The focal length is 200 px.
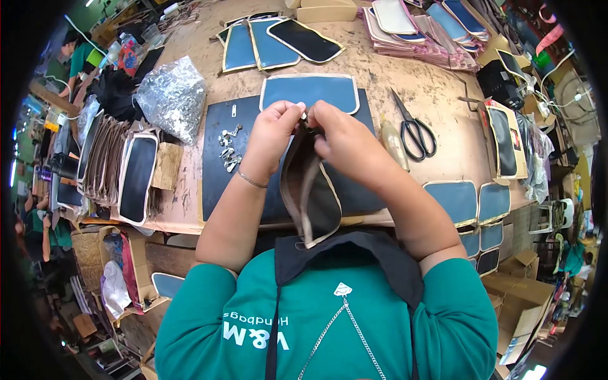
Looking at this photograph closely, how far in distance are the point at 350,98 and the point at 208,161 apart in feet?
1.193

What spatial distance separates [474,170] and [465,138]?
10.1cm

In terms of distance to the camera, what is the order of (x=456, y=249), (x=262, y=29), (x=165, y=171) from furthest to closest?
(x=262, y=29) → (x=165, y=171) → (x=456, y=249)

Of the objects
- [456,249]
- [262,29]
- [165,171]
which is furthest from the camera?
[262,29]

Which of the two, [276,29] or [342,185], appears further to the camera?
[276,29]

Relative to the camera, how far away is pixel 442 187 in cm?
42.0

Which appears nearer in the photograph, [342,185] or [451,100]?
[342,185]

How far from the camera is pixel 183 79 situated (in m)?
0.334

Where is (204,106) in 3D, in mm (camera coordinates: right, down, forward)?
(-283, -221, 441)

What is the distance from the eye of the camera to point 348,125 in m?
0.243

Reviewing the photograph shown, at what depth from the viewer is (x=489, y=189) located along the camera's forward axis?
413mm

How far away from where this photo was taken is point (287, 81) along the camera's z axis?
43.4 centimetres

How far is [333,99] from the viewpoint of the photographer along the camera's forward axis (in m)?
0.416

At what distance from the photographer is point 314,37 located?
465 mm

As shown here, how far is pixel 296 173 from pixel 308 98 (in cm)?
20.7

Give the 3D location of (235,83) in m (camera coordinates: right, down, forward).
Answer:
(-0.205, -0.289, 0.460)

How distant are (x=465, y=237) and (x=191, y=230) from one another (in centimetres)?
98.2

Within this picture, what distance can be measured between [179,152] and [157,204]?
15.4cm

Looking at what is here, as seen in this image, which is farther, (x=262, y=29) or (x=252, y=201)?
(x=262, y=29)

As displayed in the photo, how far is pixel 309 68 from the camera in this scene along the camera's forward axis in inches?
18.16

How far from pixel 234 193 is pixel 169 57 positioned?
0.731m

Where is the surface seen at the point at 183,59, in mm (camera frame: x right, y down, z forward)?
(-301, -304, 316)

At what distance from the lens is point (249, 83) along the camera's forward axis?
0.459m
